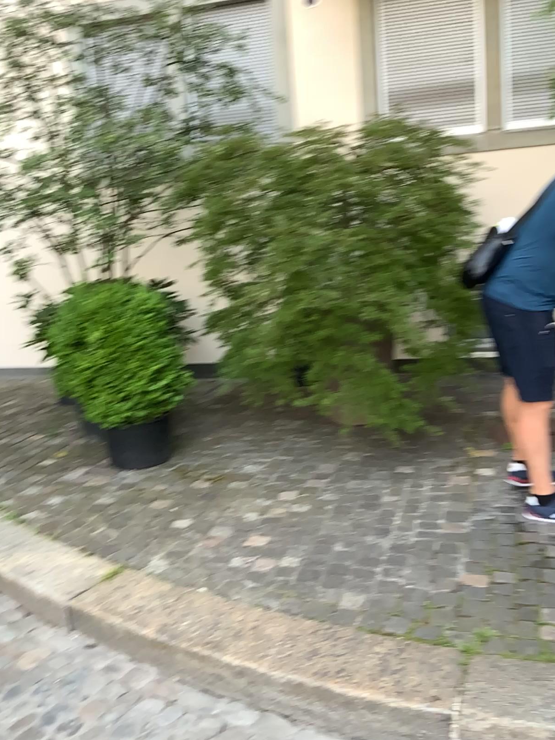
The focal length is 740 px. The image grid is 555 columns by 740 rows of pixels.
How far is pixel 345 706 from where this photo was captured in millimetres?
2289

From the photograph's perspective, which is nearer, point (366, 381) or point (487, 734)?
point (487, 734)

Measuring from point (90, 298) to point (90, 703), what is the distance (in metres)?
2.28

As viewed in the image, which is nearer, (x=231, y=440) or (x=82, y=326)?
(x=82, y=326)

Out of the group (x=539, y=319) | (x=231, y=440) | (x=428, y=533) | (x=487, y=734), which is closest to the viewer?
(x=487, y=734)

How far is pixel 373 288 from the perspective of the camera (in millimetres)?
3956

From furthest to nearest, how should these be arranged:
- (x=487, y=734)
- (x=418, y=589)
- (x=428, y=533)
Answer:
1. (x=428, y=533)
2. (x=418, y=589)
3. (x=487, y=734)

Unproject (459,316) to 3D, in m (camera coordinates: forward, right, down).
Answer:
(4.08, 1.02, -0.30)

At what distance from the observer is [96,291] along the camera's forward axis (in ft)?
13.8

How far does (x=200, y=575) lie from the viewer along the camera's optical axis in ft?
9.82

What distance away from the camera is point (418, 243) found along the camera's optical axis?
161 inches

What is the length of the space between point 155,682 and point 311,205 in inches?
97.0

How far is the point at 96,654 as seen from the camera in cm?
273

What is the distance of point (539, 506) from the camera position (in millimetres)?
3209

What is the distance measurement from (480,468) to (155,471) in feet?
5.86

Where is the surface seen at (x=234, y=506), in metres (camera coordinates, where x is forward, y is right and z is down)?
(3.65, -0.21, 0.67)

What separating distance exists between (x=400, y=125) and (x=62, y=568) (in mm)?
2971

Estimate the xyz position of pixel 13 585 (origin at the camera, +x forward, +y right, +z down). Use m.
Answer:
(3.17, -1.11, 0.91)

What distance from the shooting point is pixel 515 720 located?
2092 mm

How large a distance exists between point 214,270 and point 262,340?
0.54 m

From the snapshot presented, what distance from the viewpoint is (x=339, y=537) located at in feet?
10.6

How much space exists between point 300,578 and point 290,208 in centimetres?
202

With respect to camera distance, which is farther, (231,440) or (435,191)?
(231,440)
